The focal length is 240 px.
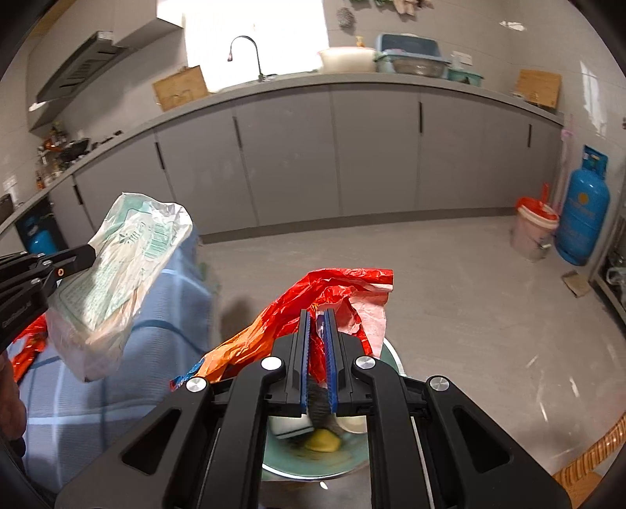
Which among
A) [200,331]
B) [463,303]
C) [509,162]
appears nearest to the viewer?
[200,331]

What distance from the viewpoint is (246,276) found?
1052mm

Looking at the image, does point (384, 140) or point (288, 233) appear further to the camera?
point (288, 233)

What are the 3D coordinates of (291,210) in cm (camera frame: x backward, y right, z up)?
(-118.2, -10.7, 23.2)

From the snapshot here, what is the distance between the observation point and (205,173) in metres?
1.037

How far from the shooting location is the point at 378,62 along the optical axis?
861 millimetres

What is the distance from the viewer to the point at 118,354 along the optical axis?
106 mm

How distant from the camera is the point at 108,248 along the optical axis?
14.0 centimetres

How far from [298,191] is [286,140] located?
0.256 metres

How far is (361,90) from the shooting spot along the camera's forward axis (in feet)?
2.738

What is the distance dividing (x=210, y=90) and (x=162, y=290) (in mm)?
1470

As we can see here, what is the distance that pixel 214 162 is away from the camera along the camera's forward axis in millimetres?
1009

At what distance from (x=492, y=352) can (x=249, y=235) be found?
1239 millimetres

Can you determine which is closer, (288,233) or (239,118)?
(239,118)

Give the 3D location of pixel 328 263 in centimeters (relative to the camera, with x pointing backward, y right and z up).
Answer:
(-105.7, 6.8, -2.7)

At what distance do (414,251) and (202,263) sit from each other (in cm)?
89.5

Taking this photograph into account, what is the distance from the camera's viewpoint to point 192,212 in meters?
1.157
